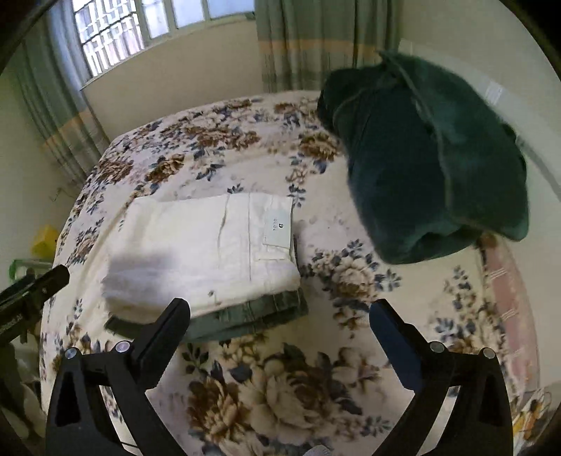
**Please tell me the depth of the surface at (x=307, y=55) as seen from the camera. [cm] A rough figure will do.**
82cm

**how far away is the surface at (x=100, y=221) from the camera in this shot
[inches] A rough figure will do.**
18in

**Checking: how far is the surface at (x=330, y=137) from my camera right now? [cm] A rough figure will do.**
59cm

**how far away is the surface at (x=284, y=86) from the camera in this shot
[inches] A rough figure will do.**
38in

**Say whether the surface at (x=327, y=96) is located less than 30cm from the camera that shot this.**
no

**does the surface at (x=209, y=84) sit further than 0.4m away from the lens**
yes

